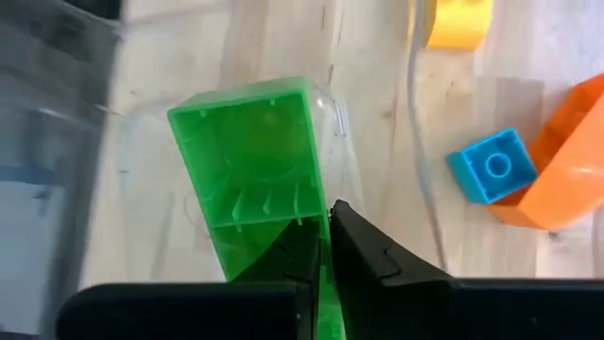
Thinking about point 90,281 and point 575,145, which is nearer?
point 575,145

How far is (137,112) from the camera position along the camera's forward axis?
20.1 cm

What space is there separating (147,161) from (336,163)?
12.1 cm

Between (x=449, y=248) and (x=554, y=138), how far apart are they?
0.275 feet

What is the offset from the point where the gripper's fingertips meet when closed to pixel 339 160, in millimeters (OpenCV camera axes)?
(14, -23, 82)

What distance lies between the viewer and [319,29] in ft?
0.655

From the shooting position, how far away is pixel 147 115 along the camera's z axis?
20.0 centimetres

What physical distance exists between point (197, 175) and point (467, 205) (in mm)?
163

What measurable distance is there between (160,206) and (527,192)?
208 millimetres

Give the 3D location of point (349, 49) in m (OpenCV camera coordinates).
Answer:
(0.032, -0.075, 0.197)

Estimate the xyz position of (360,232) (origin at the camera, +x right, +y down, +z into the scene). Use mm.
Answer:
(16, 17, 80)

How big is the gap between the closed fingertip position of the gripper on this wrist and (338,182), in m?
0.082

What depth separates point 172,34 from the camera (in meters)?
0.204

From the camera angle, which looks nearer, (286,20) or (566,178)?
(566,178)

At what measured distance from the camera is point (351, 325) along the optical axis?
0.079m

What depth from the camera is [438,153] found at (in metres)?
0.189

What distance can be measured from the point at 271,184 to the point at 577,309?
79mm

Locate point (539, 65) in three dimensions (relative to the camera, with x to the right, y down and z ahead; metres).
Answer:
(0.150, -0.063, 0.191)

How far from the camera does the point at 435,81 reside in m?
0.193

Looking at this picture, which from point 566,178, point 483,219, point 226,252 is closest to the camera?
point 226,252

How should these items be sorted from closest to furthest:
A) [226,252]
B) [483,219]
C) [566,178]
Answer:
[226,252]
[566,178]
[483,219]

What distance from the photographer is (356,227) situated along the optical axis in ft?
0.277

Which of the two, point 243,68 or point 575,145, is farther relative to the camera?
point 243,68

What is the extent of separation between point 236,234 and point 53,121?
0.187 meters

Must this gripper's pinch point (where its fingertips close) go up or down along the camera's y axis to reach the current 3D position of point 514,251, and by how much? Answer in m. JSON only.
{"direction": "down", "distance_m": 0.032}

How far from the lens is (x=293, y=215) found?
86mm

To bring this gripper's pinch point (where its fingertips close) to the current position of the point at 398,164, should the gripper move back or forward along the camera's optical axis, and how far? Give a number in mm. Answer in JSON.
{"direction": "forward", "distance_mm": 80}
